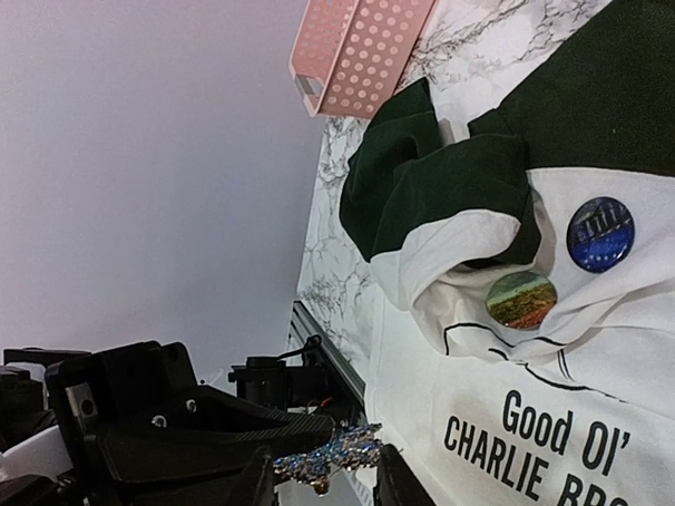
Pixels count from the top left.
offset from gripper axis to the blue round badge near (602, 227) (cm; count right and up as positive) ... [15.4, 3.6]
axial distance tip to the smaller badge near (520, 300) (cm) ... 11.2
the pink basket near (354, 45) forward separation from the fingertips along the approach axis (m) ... 0.344
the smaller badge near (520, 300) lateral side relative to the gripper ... right
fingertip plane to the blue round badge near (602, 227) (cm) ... 9.8
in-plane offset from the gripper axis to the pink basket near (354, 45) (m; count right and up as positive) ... [0.036, 0.149]
